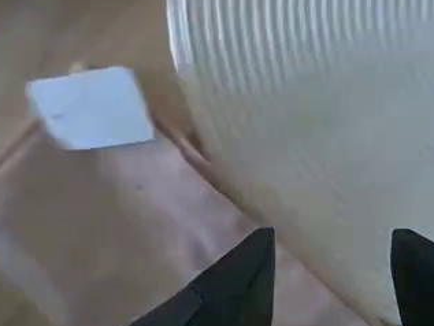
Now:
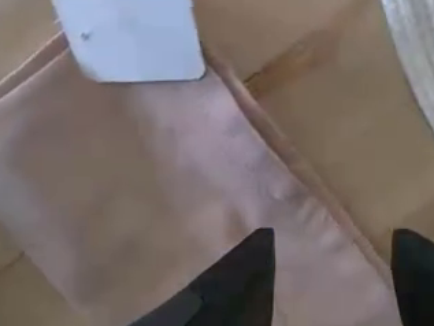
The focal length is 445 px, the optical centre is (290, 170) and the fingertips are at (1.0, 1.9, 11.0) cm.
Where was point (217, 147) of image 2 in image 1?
[174, 193]
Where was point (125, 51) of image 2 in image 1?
[90, 123]
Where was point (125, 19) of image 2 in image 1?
[86, 101]
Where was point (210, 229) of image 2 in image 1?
[178, 260]
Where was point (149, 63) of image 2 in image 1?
[108, 133]
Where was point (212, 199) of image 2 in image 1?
[177, 235]
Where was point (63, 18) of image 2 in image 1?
[40, 104]
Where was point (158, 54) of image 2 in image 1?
[113, 125]
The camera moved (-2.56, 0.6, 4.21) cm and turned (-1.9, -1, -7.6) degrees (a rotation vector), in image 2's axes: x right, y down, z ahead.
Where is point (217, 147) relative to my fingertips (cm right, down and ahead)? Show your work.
Same point in image 1: (174, 193)
Lens distortion: small
Without the rotation = (174, 193) rotated by (1.9, 1, 7.6) degrees = (181, 163)
Shift in x = 181 - 217 = -36 px
Pixels from centre = 181 - 290 = -109 px
Depth = (focal length * move right - pixels from centre * move ahead) / shift = (445 * (-2.56) - (-109) * 4.21) / (-36) = (-1139.2 - (-458.89)) / (-36) = -680.31 / (-36) = 18.9 cm
Right of the camera = (x - centre x) * depth / focal length = (217 - 290) * 18.9 / 445 = -3.1 cm
Down from the camera = (y - centre y) * depth / focal length = (147 - 170) * 18.9 / 445 = -1.0 cm
Offset = (right, down, depth) - fingertips = (-3.1, -1.0, 18.9) - (1.0, 1.9, 11.0) = (-4.1, -2.9, 7.9) cm
If I closed now, would that point be between the fingertips? no
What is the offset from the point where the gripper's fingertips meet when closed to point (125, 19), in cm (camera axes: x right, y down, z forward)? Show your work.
Same point in image 1: (86, 101)
Lens distortion: small
Without the rotation = (86, 101) rotated by (1.9, 1, 7.6) degrees = (106, 61)
Shift in y = 61 - 19 = 42 px
Pixels from centre = 61 - 170 = -109 px
Depth = (focal length * move down - pixels from centre * move ahead) / shift = (445 * 0.6 - (-109) * 4.21) / 42 = (267 - (-458.89)) / 42 = 725.89 / 42 = 17.3 cm
Right of the camera = (x - centre x) * depth / focal length = (125 - 290) * 17.3 / 445 = -6.4 cm
Down from the camera = (y - centre y) * depth / focal length = (19 - 170) * 17.3 / 445 = -5.9 cm
Offset = (right, down, depth) - fingertips = (-6.4, -5.9, 17.3) - (1.0, 1.9, 11.0) = (-7.4, -7.8, 6.3) cm
If I closed now, would that point be between the fingertips? no
